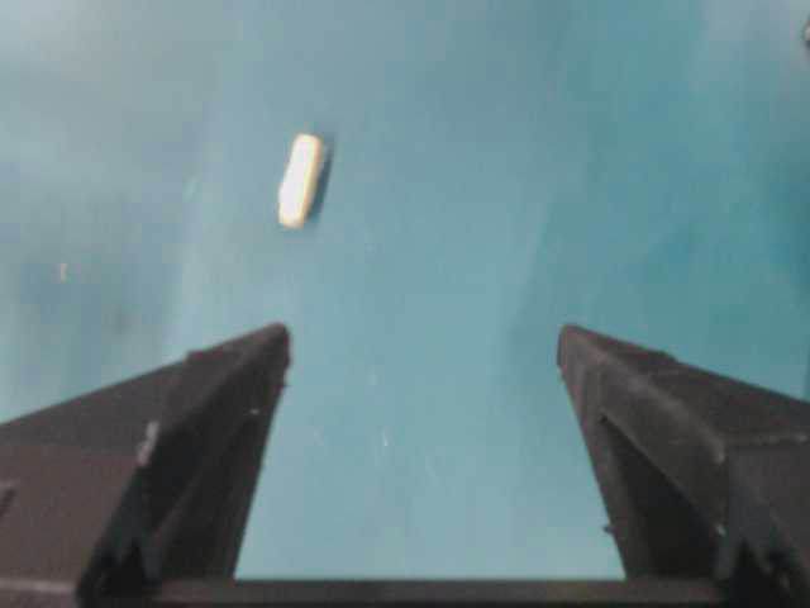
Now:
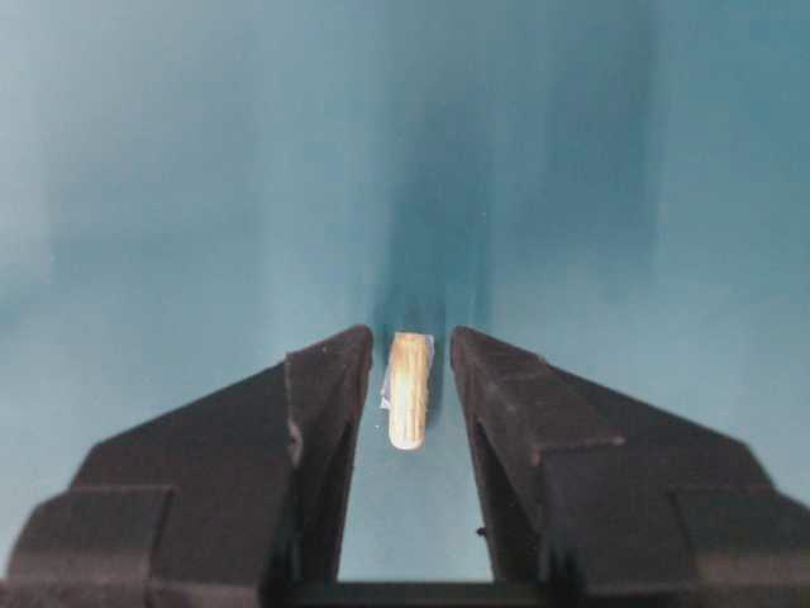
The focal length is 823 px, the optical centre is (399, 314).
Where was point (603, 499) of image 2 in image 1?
on the gripper
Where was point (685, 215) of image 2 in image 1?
[515, 118]
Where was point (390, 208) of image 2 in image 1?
[317, 73]
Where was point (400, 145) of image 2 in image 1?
[332, 33]
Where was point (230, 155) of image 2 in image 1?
[219, 18]
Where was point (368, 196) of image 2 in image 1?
[304, 63]
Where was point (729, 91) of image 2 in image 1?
[552, 42]
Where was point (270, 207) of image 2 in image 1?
[237, 56]
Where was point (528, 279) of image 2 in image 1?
[402, 140]
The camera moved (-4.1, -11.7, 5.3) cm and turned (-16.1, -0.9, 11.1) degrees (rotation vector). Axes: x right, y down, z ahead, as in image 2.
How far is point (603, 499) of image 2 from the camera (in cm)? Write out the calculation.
Match in image 1: it moves with the camera, so can't triangulate
Estimated depth ≈ 8.0 cm
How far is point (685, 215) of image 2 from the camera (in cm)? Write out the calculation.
Match in image 1: (515, 118)
Lens distortion: small
With the camera's turn undone = (515, 118) rotated by (16.1, 0.9, -11.1) degrees = (474, -174)
Shift in y = -174 − 215 = -389 px
Pixels from centre = -174 − 314 = -488 px
Depth = (focal length × move down − pixels from centre × move ahead) / shift = (823 × (-11.7) − (-488) × 5.3) / (-389) = (-9629.1 − (-2586.4)) / (-389) = -7042.7 / (-389) = 18.1 cm
